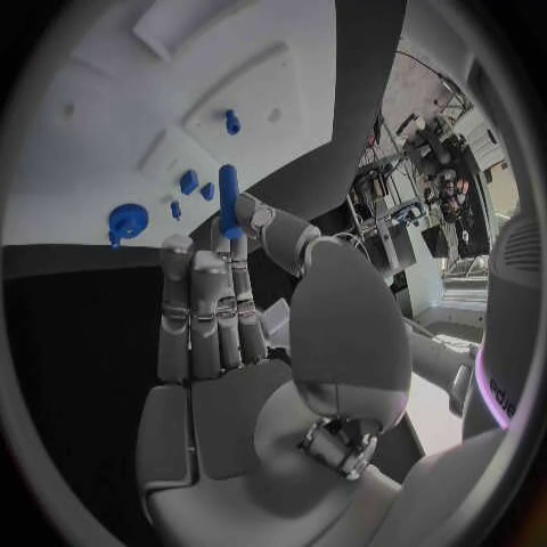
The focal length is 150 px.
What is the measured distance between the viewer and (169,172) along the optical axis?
0.149 meters

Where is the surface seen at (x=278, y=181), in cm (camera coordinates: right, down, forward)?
(1.9, -14.9, 29.2)

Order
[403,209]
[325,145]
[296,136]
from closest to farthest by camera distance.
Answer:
[296,136], [325,145], [403,209]

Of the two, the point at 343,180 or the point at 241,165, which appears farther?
the point at 343,180

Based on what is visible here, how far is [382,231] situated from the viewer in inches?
40.13

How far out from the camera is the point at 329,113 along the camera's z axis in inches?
6.21

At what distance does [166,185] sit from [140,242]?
0.476 feet

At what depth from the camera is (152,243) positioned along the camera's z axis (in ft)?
0.872

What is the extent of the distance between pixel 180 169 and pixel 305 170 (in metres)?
0.236

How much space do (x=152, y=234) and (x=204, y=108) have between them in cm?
22.2

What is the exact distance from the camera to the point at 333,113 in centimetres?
15.9

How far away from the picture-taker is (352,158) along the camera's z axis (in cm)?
28.9

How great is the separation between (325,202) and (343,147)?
0.275 m

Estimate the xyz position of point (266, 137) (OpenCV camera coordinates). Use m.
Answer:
(-0.004, -0.140, 0.169)

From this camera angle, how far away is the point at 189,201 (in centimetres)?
21.7

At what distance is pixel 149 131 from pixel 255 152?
0.136m

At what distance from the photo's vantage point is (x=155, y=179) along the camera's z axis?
0.476 feet

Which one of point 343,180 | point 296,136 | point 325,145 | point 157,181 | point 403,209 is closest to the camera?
point 157,181

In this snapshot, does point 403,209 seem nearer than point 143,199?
No

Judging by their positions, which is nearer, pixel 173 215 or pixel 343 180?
pixel 173 215

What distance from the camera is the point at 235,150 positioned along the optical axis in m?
0.170

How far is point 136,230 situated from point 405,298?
142.41 inches

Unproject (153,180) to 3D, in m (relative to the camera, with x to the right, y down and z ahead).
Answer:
(-0.143, -0.091, 0.145)
